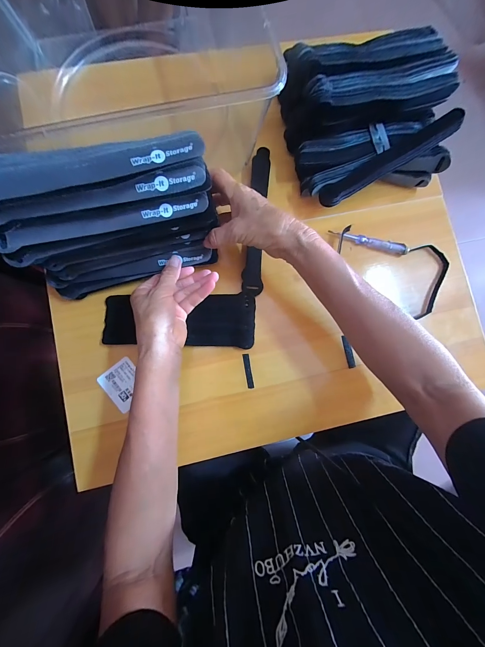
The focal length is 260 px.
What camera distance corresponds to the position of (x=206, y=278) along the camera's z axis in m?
0.34

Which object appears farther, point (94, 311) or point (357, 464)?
point (94, 311)

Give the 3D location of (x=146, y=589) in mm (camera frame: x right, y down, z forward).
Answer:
(-85, 234, 232)

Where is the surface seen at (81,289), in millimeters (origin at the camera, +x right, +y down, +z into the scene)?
(-211, -44, 344)

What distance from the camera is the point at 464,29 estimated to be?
103.5 centimetres

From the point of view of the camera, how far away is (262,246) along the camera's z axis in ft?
0.94

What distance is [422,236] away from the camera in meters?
0.41

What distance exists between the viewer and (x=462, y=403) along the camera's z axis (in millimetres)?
236

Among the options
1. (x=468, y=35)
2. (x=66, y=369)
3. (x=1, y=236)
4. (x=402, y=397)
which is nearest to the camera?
(x=1, y=236)

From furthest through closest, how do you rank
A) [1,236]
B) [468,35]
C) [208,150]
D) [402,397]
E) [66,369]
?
[468,35] > [208,150] > [66,369] > [402,397] > [1,236]

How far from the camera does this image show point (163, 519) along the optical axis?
26.9 centimetres

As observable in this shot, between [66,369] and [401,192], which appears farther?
[401,192]

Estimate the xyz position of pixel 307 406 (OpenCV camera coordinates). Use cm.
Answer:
(9.0, 11.5, 36.6)

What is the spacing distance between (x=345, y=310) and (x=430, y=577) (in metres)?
0.21

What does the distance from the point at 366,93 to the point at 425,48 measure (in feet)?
0.34

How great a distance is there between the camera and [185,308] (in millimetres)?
336

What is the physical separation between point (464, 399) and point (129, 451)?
0.32 meters

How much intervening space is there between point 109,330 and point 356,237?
0.37 m

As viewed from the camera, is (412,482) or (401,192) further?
(401,192)

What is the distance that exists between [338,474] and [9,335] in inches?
21.50

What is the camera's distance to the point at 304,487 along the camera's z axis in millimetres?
310

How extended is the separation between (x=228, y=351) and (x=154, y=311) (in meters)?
0.12

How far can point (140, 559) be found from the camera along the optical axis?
0.25 metres
